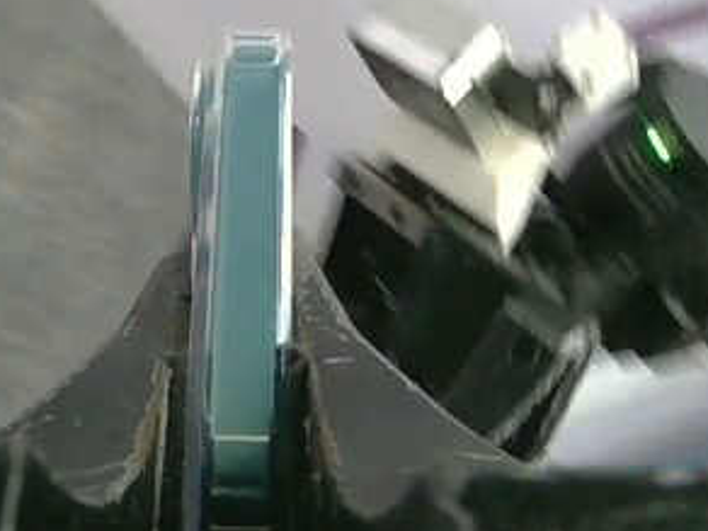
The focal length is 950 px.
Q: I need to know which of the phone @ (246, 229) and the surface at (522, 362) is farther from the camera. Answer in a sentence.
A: Of the pair the phone @ (246, 229) and the surface at (522, 362), the one farther out is the surface at (522, 362).
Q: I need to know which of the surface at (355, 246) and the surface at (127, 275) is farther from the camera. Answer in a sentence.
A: Of the pair the surface at (355, 246) and the surface at (127, 275), the one farther out is the surface at (127, 275).
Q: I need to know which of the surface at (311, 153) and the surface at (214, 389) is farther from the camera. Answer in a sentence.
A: Of the pair the surface at (311, 153) and the surface at (214, 389), the one farther out is the surface at (311, 153).
